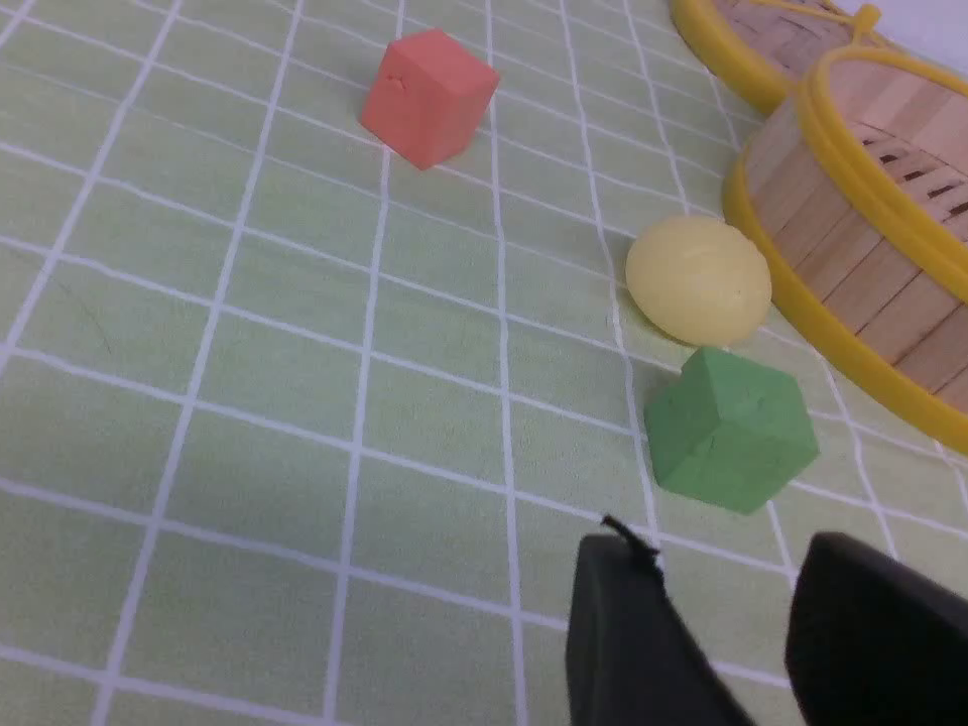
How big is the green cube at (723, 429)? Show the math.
Physical size ≈ 5.2 cm
Endpoints: (648, 404), (812, 459)
Size in the image = √((812 − 648)² + (459 − 404)²) = 173 px
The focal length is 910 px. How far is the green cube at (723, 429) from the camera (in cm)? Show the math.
Depth = focal length × physical size / size in the image = 910 × 5.2 / 173 = 27.4 cm
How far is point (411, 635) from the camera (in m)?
0.22
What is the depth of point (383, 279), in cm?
30.9
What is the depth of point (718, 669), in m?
0.25
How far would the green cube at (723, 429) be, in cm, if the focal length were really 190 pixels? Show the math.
Depth = focal length × physical size / size in the image = 190 × 5.2 / 173 = 5.7 cm
